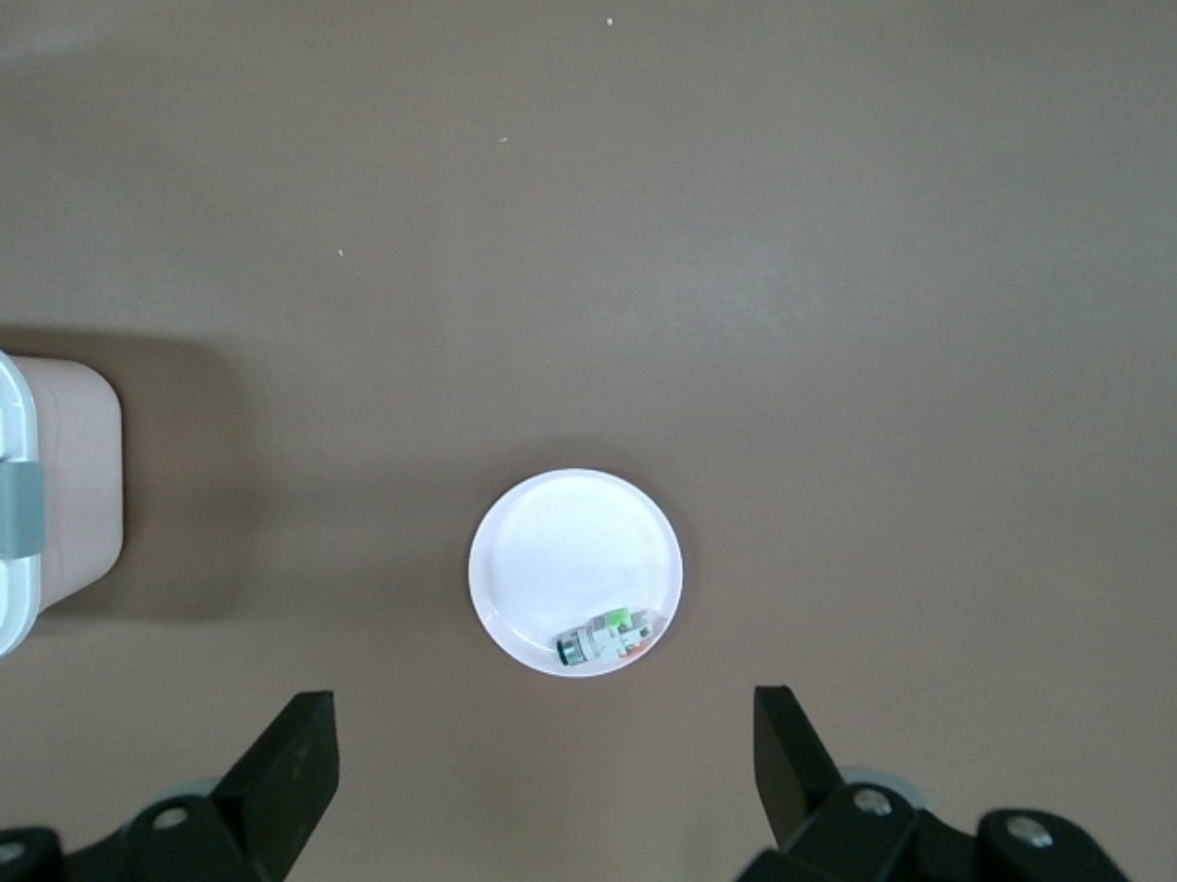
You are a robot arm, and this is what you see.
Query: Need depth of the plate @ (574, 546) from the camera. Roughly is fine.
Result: Approximately 62 cm.
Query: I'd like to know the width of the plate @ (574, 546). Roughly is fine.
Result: Approximately 18 cm.
